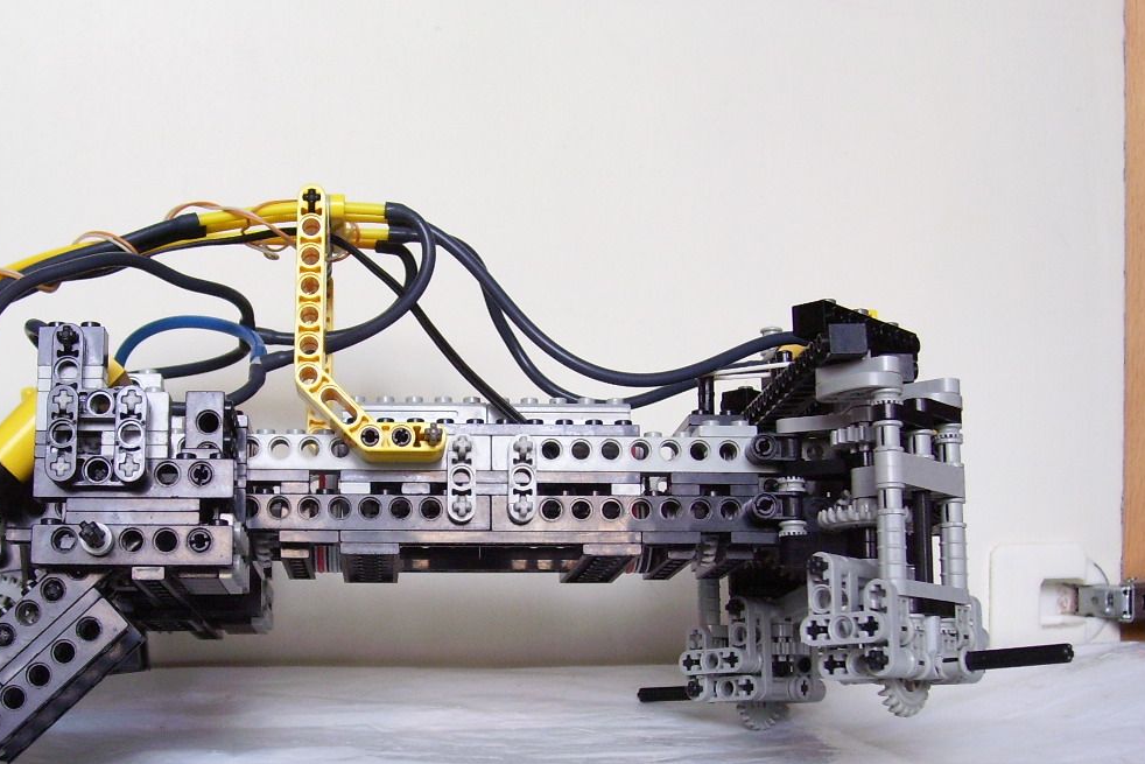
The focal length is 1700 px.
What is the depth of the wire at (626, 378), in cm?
48.5
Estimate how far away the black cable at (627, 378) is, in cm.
48.5
